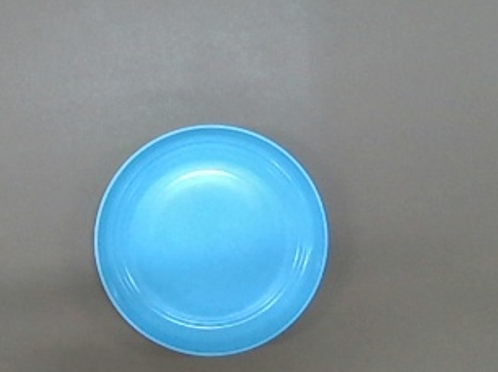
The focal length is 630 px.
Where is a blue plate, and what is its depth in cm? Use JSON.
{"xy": [210, 239], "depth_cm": 55.1}
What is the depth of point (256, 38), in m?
0.546
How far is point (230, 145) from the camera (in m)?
0.540
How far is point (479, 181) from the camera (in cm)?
55.3
